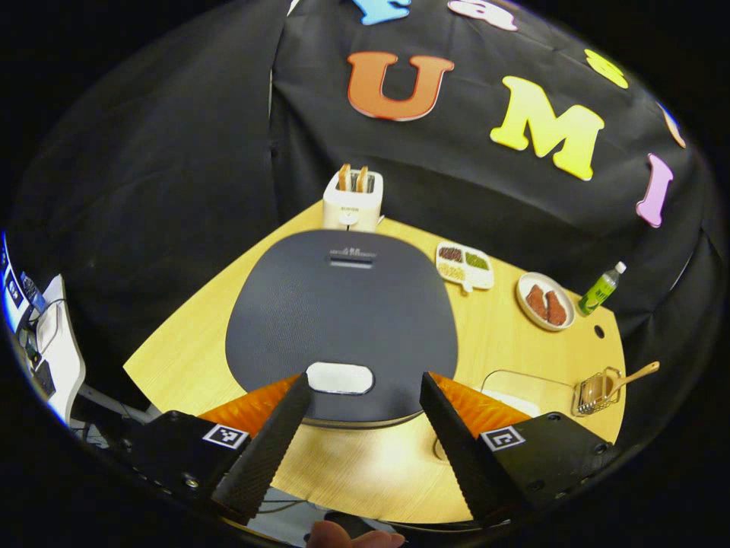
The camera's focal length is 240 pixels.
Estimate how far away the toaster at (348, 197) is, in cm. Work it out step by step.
Physical span ≈ 11.5 cm
Edge pixels: (323, 195), (382, 200)
Span in pixels = √((382 − 323)² + (200 − 195)²) = 59 px
Depth = focal length × physical span ÷ span in pixels = 240 × 11.5 ÷ 59 = 46.8 cm
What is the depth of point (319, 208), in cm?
67.2
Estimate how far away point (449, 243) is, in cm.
65.1
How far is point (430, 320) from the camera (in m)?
0.23
